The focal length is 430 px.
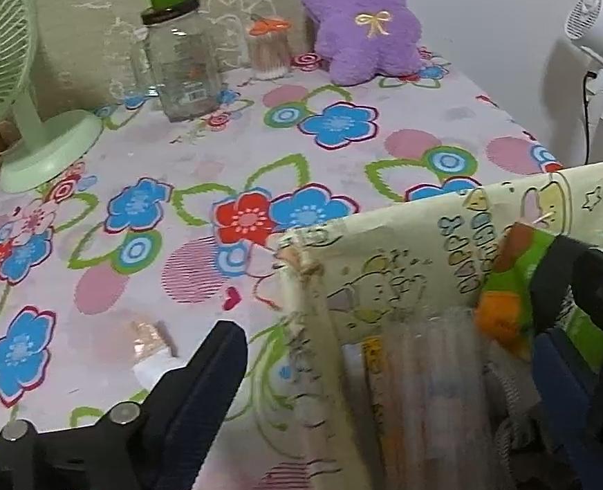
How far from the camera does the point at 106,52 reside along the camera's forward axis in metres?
0.544

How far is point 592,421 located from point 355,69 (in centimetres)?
48.0

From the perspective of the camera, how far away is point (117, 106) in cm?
58.0

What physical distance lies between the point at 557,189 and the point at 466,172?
16.8 cm

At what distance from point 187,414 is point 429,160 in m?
0.328

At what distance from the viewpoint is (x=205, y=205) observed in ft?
1.212

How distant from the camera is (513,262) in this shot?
162 mm

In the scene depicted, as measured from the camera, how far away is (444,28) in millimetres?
600

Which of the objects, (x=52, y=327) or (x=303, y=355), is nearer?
(x=303, y=355)

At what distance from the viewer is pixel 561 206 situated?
0.184m

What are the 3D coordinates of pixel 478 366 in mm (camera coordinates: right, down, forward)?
(72, 52, 162)

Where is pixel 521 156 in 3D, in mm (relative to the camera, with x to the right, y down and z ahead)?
(200, -81, 346)

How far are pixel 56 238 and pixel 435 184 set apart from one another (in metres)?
0.366

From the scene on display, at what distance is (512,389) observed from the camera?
0.475 ft

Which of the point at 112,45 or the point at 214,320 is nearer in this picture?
the point at 214,320

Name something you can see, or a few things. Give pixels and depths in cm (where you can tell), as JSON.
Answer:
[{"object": "floral tablecloth", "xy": [176, 215], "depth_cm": 36.7}, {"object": "clear plastic pack", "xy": [436, 414]}, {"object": "small toothpick holder", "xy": [267, 46], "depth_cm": 50.7}, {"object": "yellow cartoon-print storage box", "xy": [451, 233], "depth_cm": 18.4}, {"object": "small wrapper", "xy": [151, 345], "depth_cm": 24.7}, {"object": "green tissue pack", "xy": [519, 284], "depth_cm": 15.7}]

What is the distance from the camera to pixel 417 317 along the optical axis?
8.62 inches
